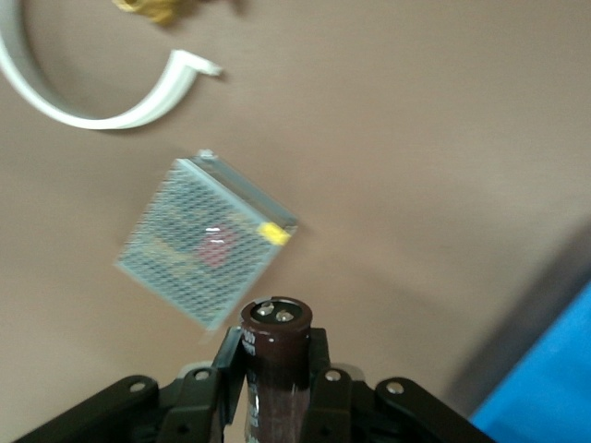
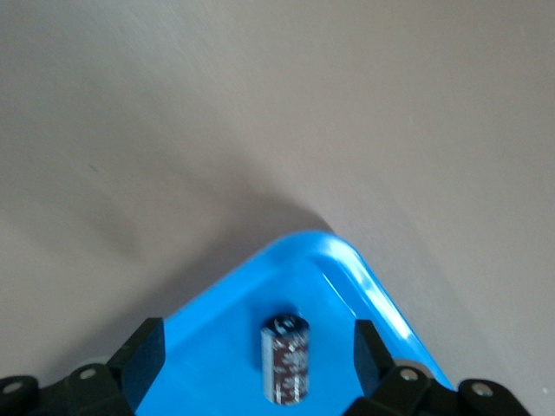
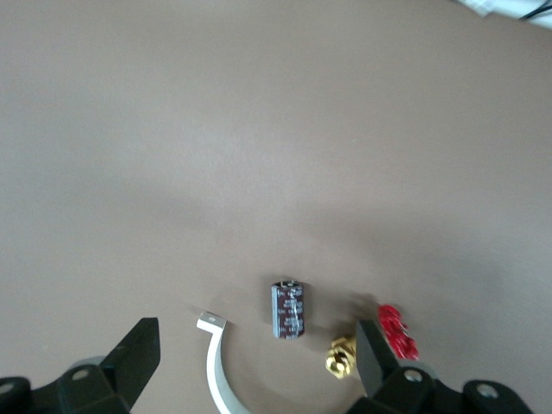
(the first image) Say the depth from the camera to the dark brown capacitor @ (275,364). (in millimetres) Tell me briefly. 141 mm.
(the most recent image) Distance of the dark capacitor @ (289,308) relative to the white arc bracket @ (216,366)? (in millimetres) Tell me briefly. Straight line: 97 mm.
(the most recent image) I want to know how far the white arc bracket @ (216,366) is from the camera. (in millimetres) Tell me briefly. Around 322 mm.
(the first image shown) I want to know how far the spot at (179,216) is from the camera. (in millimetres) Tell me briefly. Roughly 281 mm.
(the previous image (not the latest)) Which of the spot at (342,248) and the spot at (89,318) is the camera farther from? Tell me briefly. The spot at (89,318) is deeper.
